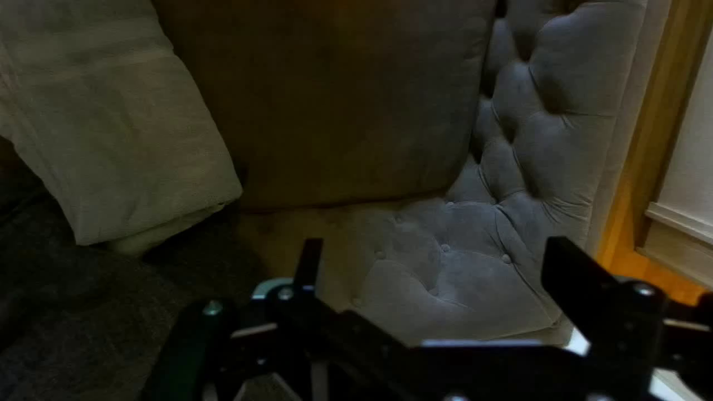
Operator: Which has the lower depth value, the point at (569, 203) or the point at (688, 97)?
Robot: point at (569, 203)
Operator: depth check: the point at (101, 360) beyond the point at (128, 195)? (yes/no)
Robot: no
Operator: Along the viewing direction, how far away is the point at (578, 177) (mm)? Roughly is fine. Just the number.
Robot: 714
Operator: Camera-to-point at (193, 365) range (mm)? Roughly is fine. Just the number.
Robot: 87
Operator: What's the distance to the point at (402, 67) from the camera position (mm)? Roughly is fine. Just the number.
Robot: 816
